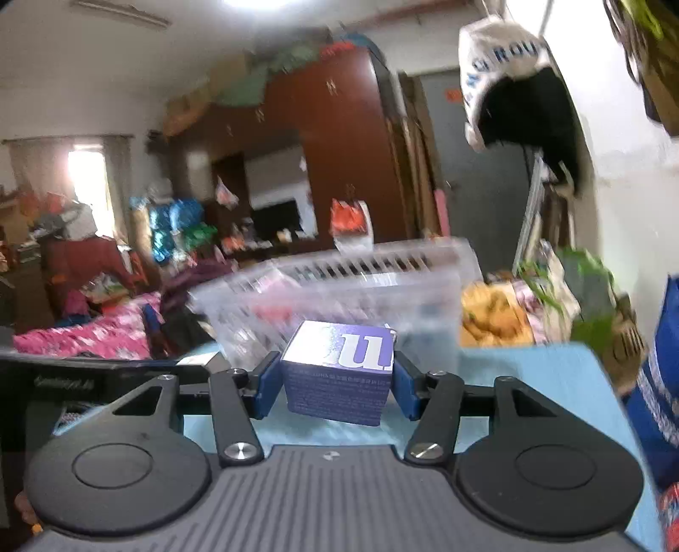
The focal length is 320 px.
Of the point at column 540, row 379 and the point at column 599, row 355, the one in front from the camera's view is the point at column 540, row 379.
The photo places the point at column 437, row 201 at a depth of 2.64 m.
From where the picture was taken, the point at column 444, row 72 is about 2.31 m away.
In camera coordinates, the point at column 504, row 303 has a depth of 1.01 m.
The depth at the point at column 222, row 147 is 2.99 m.
